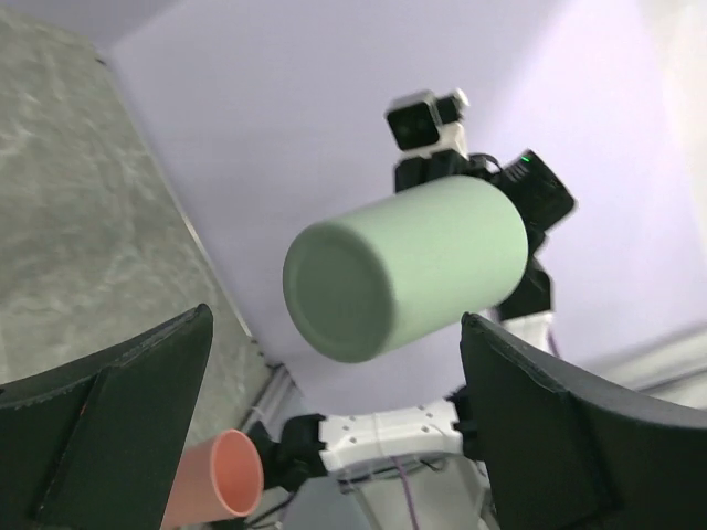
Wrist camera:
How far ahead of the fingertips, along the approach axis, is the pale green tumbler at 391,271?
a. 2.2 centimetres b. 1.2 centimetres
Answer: a
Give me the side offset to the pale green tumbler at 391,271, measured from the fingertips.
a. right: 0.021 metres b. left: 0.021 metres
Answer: a
